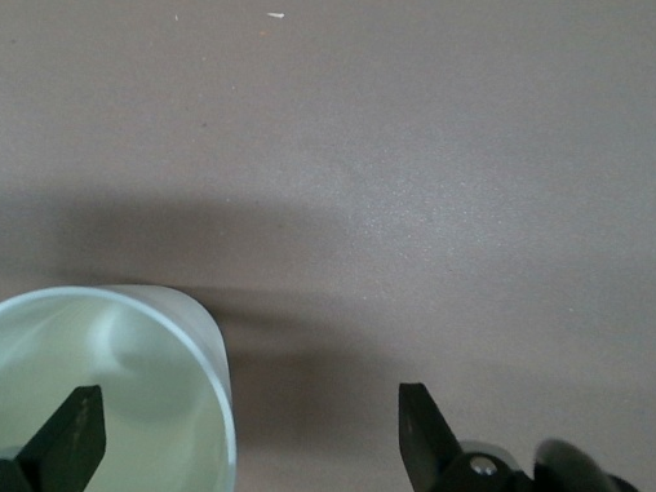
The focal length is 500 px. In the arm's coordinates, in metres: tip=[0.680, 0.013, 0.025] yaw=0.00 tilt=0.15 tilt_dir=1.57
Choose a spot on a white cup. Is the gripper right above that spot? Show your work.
White cup: at (146, 342)
Where the gripper would land: (250, 390)
Error right in the picture ≈ -0.040 m
Error up in the picture ≈ 0.011 m
Picture right, in the arm's axes = (cos(yaw), sin(yaw)) = (cos(0.00), sin(0.00)) = (1.000, 0.000)
Picture up, in the arm's axes = (-sin(yaw), cos(yaw)) = (0.000, 1.000)
Move = error right · picture right + error up · picture up = -0.040 · (1.000, 0.000) + 0.011 · (0.000, 1.000) = (-0.040, 0.011) m
Target = tip + move = (0.680, 0.013) + (-0.040, 0.011) = (0.640, 0.024) m
Distance to move = √((-0.040)² + 0.011²) = 0.041 m
Lined up (within 0.02 m)? 0.041 ≥ 0.02, so no
